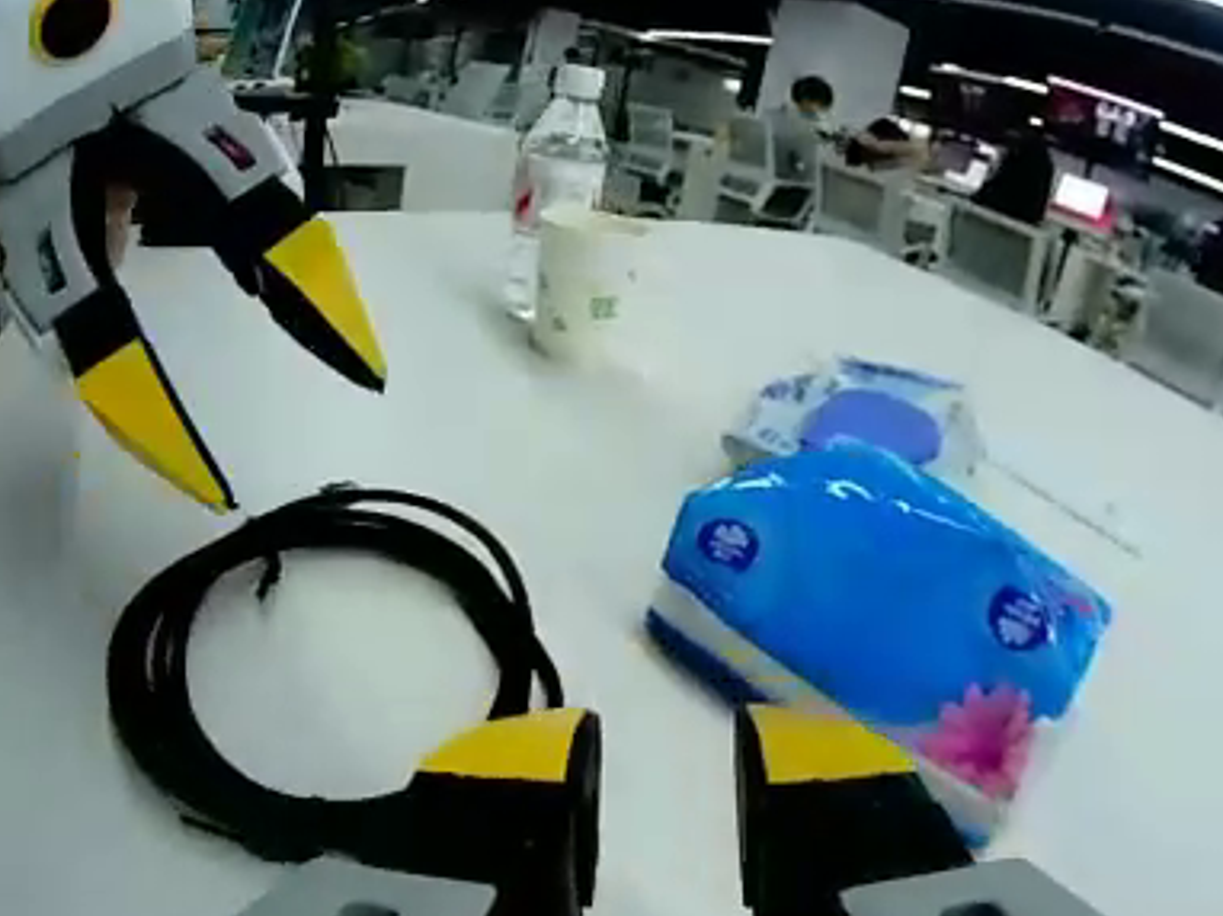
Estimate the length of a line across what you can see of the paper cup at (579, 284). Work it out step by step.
Real size ≈ 5.7 cm
Edge pixels: (539, 276), (633, 295)
Size in the image = √((633 - 539)² + (295 - 276)²) = 96 px
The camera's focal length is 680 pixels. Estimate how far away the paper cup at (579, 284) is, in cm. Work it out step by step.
Distance = focal length × real size / size in the image = 680 × 5.7 / 96 = 40.4 cm
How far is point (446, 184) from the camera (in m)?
2.036
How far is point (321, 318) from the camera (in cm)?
16.0
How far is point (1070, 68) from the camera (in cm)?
396.4
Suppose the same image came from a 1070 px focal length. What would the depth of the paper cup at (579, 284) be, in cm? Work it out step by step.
Distance = focal length × real size / size in the image = 1070 × 5.7 / 96 = 63.5 cm
